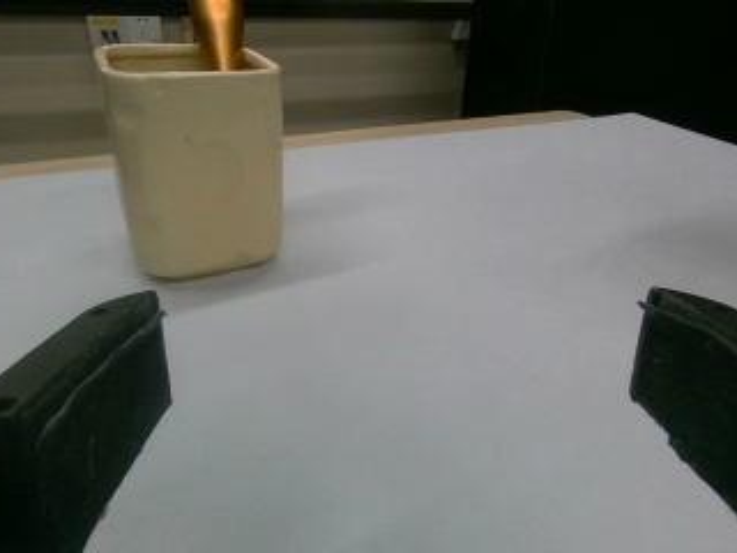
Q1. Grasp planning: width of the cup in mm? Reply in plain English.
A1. 79 millimeters

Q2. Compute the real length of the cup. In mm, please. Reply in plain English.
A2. It measures roughly 132 millimeters.

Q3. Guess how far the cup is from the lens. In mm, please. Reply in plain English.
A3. Estimated at 228 millimeters.

